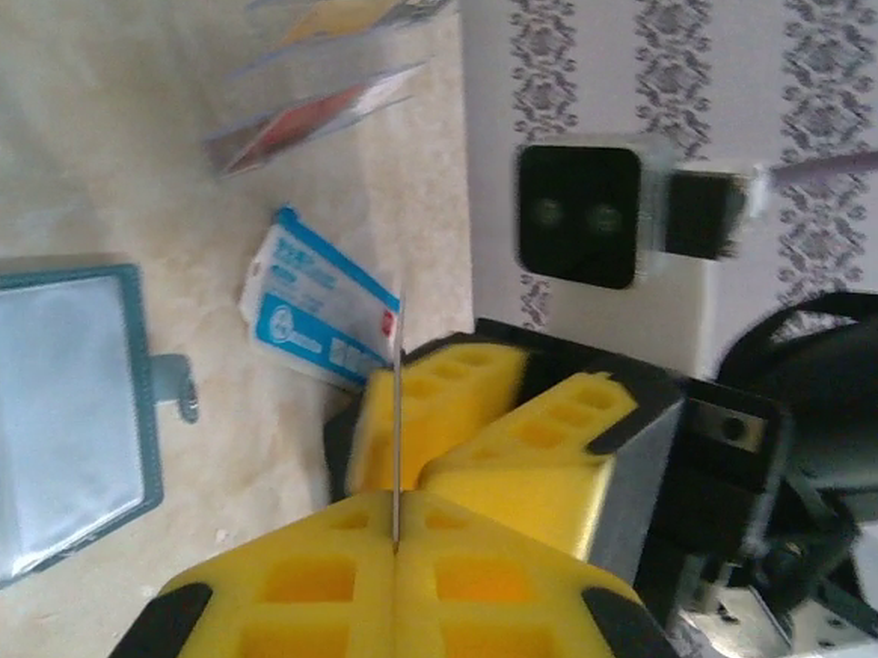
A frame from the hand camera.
Would a leftward sideways sweep of the gripper, in the camera's view, be the direction that could clip the blue-and-white card at (313, 316)?
Yes.
Trimming the picture strip by strip from its top, does the blue-and-white card at (313, 316) survive longer than the tan card at (349, 5)?
Yes.
